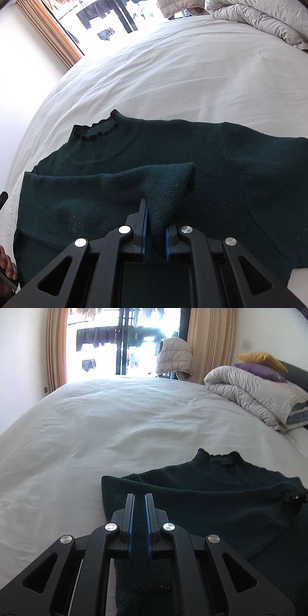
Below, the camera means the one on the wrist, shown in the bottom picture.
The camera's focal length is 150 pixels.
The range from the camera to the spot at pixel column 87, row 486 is 8.1in.
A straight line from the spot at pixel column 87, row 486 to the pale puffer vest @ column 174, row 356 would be 81.3in long.
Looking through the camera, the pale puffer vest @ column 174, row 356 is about 62.9in away.
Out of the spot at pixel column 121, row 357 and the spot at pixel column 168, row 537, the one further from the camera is the spot at pixel column 121, row 357.
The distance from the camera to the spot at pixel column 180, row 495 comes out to 7.9in.
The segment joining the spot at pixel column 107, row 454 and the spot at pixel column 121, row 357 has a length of 89.1in.
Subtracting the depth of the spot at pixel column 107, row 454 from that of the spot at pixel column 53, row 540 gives -5.8in.
